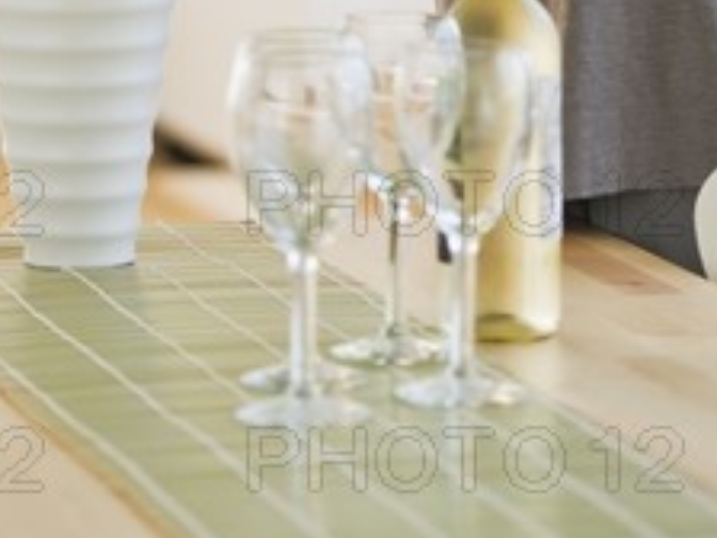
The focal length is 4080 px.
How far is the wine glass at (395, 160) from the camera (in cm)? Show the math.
Edge pixels: (406, 13), (390, 370)
Actual size ≈ 22.6 cm
Apparent size = √((406 − 390)² + (370 − 13)²) = 357 px
Distance from the camera = focal length × actual size ÷ apparent size = 4080 × 22.6 ÷ 357 = 258.3 cm
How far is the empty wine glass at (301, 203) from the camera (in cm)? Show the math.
Edge pixels: (298, 30), (298, 433)
Actual size ≈ 24.4 cm
Apparent size = 433 − 30 = 403 px
Distance from the camera = focal length × actual size ÷ apparent size = 4080 × 24.4 ÷ 403 = 247.0 cm
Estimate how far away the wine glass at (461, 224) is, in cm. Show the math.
Edge pixels: (475, 42), (461, 411)
Actual size ≈ 23.0 cm
Apparent size = √((475 − 461)² + (411 − 42)²) = 369 px
Distance from the camera = focal length × actual size ÷ apparent size = 4080 × 23.0 ÷ 369 = 254.3 cm
